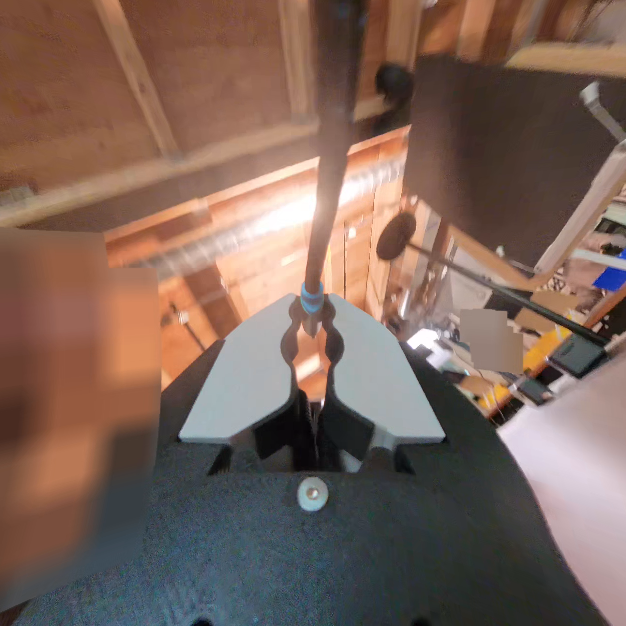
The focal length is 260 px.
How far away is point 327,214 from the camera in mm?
82

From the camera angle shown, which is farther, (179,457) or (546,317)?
(546,317)

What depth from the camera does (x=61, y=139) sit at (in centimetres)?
173.5

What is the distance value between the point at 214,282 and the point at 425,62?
2.850m

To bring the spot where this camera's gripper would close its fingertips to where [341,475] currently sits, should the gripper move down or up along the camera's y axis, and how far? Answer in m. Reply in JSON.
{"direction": "down", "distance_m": 0.041}

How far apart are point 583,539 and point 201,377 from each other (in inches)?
9.89

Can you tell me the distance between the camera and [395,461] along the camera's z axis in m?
0.062

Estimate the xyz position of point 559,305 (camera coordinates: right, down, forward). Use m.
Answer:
(1.617, -0.052, 1.720)

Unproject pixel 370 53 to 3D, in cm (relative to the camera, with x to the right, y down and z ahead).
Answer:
(57.5, -260.8, 264.1)

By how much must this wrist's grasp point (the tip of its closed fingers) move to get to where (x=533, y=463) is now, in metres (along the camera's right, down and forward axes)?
(0.285, 0.203, 0.195)

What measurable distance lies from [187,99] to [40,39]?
0.782 m

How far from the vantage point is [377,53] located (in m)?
2.686

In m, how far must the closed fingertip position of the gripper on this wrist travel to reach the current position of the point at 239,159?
2.258

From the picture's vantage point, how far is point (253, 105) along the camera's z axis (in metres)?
2.279

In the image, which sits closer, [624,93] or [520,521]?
[520,521]

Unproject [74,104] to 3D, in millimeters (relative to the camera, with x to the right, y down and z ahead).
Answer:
(-1533, -1342, 1688)

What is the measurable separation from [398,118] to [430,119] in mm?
2190

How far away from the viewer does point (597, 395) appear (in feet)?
1.150

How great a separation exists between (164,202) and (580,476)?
7.480 feet

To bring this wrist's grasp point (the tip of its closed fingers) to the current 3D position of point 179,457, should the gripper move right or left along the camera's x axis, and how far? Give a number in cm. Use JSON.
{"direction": "left", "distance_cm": 3.0}

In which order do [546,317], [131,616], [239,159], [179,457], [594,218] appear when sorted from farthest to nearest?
[239,159] > [546,317] > [594,218] > [179,457] > [131,616]

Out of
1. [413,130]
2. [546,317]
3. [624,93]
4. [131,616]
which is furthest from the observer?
[546,317]

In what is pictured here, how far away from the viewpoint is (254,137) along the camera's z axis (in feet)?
7.430

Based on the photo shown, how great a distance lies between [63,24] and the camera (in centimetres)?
150.4

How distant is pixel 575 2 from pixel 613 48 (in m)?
6.491

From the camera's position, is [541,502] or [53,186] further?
[53,186]

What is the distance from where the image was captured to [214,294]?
312.1cm
